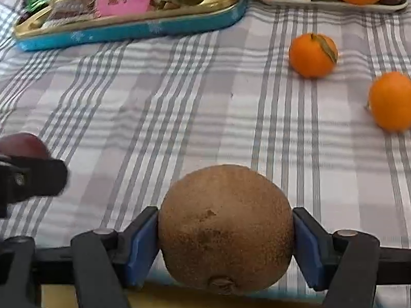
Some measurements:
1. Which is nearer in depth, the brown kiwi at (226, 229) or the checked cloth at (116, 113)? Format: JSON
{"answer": "brown kiwi"}
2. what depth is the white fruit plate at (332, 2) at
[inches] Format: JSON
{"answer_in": 16}
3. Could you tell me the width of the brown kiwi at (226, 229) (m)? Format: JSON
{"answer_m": 0.04}
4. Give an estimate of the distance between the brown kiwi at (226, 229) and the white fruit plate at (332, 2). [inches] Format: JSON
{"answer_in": 14}
